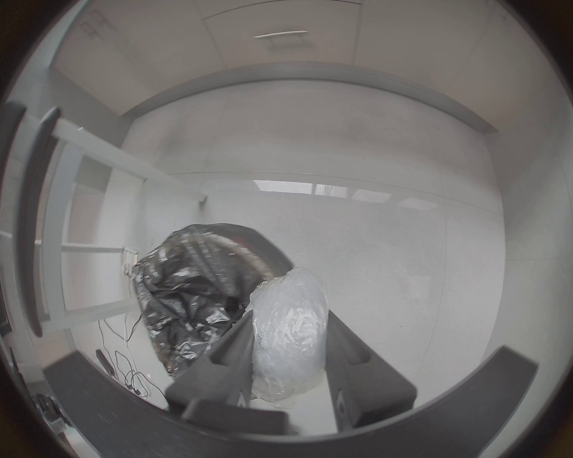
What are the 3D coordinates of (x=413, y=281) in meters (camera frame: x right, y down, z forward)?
(0.356, 0.146, 0.345)

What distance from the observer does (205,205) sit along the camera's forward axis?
0.442 metres

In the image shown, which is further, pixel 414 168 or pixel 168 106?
pixel 168 106

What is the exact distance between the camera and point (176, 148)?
495 millimetres

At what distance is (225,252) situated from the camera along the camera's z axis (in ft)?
0.455

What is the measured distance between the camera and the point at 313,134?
1.416 feet

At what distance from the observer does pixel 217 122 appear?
48.6 centimetres

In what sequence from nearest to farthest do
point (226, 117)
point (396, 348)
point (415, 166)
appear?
point (396, 348) → point (415, 166) → point (226, 117)

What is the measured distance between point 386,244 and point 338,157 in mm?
280

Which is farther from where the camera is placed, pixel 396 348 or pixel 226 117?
pixel 226 117

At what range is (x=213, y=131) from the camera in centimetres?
48.1

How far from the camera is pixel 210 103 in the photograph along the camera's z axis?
0.510m

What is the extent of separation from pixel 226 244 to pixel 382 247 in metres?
0.388

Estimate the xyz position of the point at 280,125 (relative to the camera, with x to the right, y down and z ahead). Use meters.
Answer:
(-0.019, -0.341, 0.449)

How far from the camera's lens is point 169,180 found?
0.290m

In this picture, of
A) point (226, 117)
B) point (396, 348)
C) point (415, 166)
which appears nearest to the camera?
point (396, 348)

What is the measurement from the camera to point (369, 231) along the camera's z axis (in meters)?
0.378

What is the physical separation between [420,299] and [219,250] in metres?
0.526

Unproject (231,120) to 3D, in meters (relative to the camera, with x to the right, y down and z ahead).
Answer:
(-0.203, -0.404, 0.478)

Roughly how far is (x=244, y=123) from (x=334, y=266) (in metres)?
0.549

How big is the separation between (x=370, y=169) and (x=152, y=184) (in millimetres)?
796

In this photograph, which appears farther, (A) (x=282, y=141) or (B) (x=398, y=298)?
(A) (x=282, y=141)

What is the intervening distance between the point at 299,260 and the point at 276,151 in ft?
1.065
